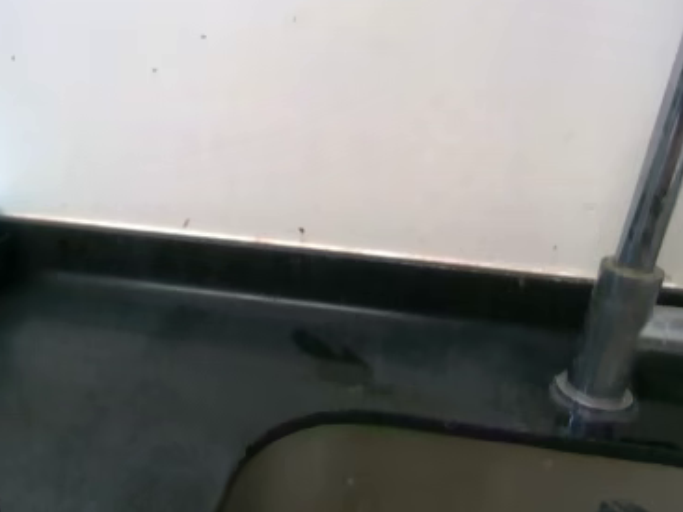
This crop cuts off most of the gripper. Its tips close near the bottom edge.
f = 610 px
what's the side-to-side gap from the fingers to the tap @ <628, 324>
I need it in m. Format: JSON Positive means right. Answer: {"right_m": 0.200}
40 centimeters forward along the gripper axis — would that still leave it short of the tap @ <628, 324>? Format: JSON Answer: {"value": false}
